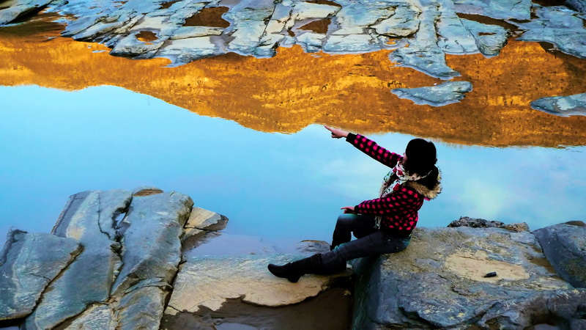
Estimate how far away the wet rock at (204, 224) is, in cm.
416.4
